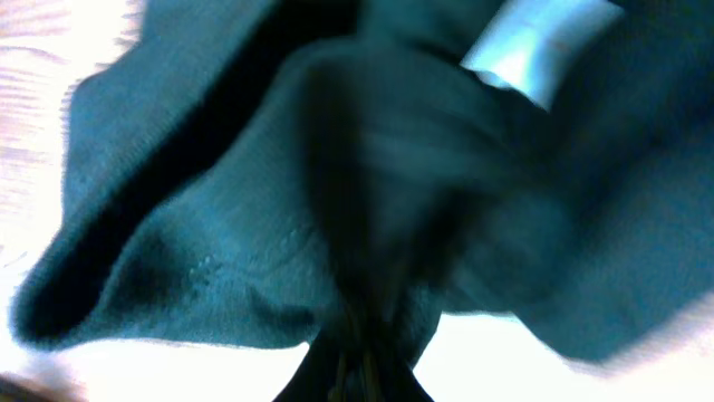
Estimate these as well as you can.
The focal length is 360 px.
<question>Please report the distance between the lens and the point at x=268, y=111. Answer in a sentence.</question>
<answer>The image puts the point at x=268, y=111 at a depth of 0.165 metres.</answer>
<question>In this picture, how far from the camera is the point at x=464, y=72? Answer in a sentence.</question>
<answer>The point at x=464, y=72 is at a depth of 0.152 metres.</answer>
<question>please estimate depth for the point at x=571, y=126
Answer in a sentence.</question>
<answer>The z-distance from the camera to the point at x=571, y=126 is 0.149 metres.</answer>
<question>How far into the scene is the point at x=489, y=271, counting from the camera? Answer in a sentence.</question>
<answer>From the viewpoint of this photo, the point at x=489, y=271 is 0.176 metres away.</answer>
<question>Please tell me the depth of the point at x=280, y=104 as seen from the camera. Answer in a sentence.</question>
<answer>The scene depth at the point at x=280, y=104 is 0.164 metres.</answer>
